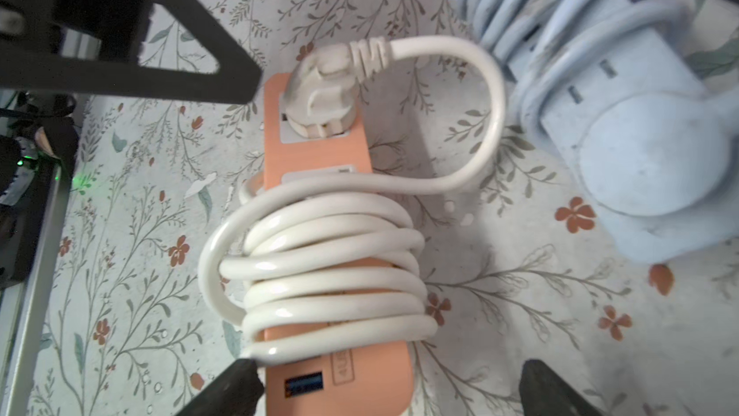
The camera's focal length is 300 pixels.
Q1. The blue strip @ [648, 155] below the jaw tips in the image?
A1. No.

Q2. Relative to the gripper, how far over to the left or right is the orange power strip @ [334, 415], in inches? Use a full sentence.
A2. Measured sideways from the fingers, the position of the orange power strip @ [334, 415] is 0.7 inches to the left.

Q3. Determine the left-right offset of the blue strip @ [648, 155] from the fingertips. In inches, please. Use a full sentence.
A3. Seen from the wrist camera, the blue strip @ [648, 155] is offset from the fingertips by 3.2 inches to the right.

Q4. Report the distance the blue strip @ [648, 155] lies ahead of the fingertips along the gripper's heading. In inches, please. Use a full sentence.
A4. The axial distance from the jaws to the blue strip @ [648, 155] is 1.1 inches.

